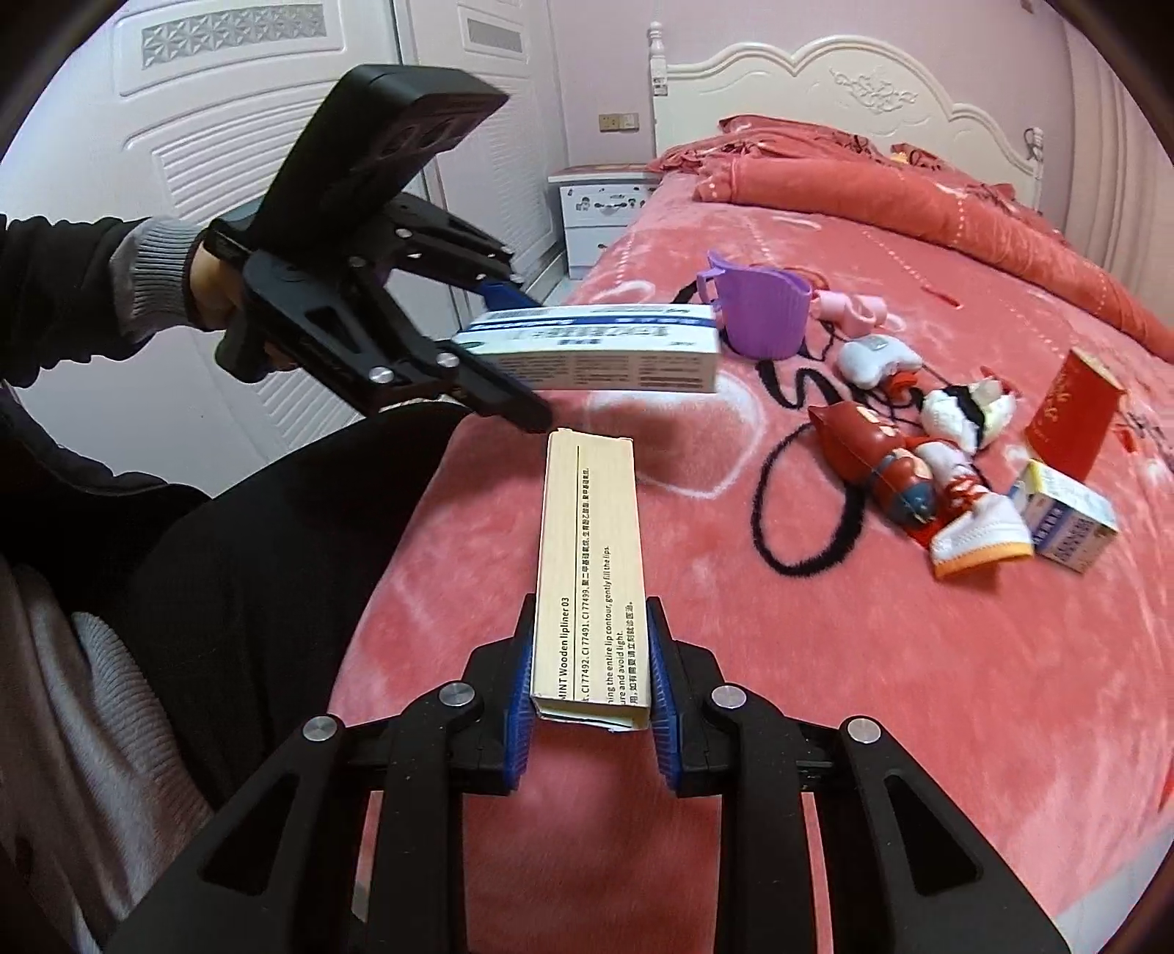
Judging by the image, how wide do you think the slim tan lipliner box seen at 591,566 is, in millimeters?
About 26 mm.

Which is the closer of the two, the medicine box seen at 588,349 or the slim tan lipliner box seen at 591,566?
The slim tan lipliner box.

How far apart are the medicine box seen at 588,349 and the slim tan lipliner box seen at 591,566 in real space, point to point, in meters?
About 0.083 m.

